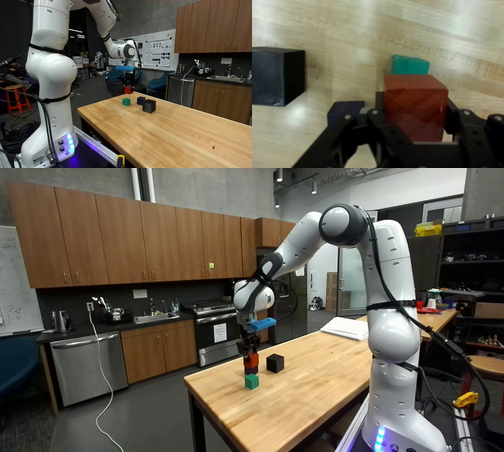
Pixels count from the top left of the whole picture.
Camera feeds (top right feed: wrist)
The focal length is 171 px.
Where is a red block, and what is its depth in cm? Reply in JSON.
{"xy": [414, 100], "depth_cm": 13.5}
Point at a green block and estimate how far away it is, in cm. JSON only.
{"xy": [410, 66], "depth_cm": 22.6}
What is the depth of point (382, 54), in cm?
26.9
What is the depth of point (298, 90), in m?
0.253
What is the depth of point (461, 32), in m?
0.264
